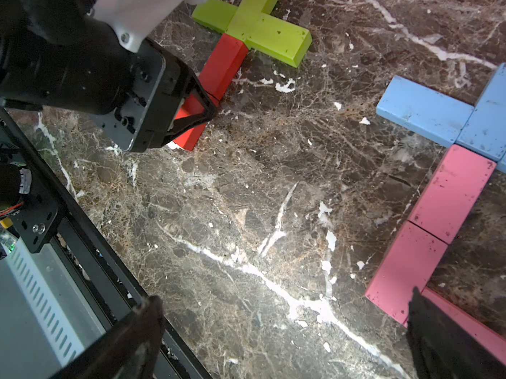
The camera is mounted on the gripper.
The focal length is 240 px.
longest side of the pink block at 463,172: 6.0 centimetres
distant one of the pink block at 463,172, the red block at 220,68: The red block
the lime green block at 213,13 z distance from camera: 27.3 centimetres
